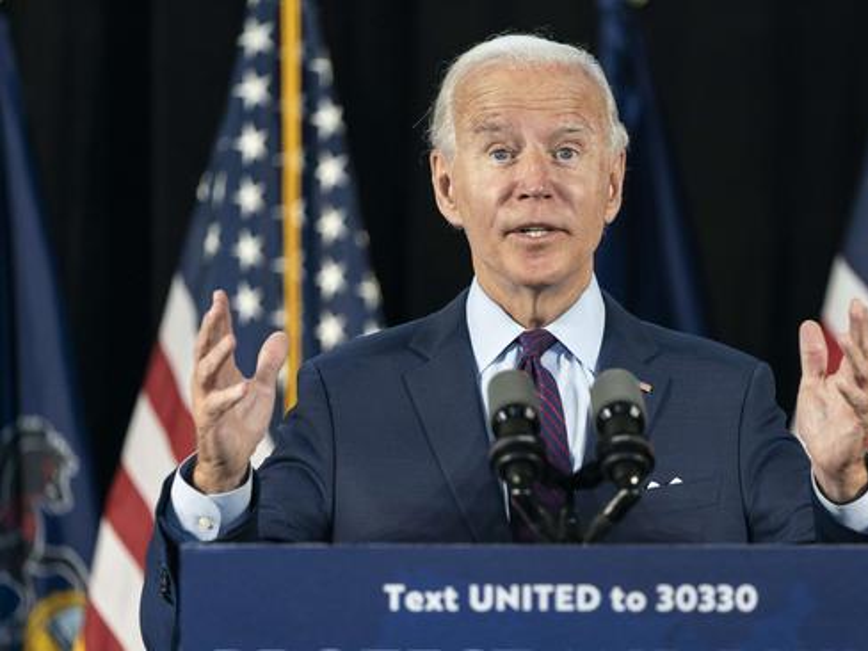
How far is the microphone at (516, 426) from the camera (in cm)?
401.2
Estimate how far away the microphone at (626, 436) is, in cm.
405.9
